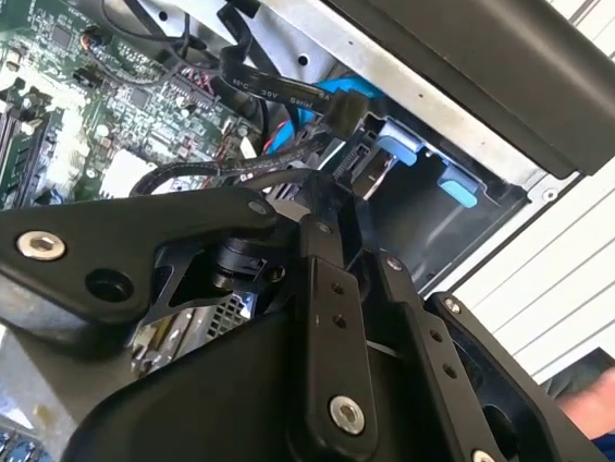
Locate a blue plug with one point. <396, 145>
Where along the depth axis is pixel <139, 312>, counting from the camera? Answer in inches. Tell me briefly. About 2.8 inches from the camera.
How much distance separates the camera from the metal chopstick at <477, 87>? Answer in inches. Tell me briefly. I don't see a metal chopstick.
